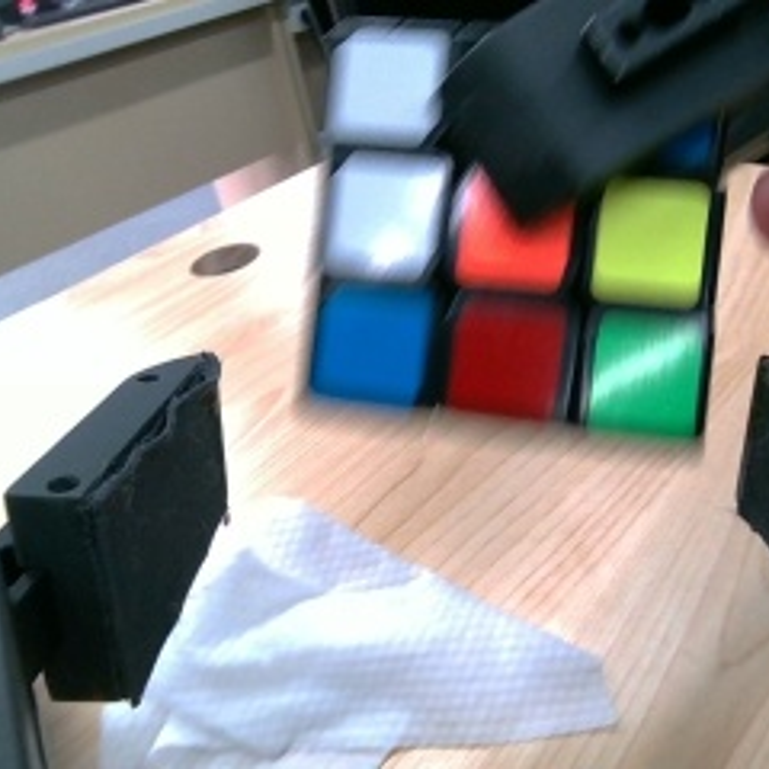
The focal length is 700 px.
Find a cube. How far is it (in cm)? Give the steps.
Position in the image: (504, 354)
Edges: (499, 415), (516, 298)
Span in the image = sqrt((516 - 499)^2 + (415 - 298)^2) = 118 px
True span ≈ 1.6 cm
Distance from the camera = focal length * true span / span in the image = 700 * 1.6 / 118 = 9.5 cm
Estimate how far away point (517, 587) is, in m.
0.222
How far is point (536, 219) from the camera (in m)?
0.091
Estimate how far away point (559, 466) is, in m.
0.263
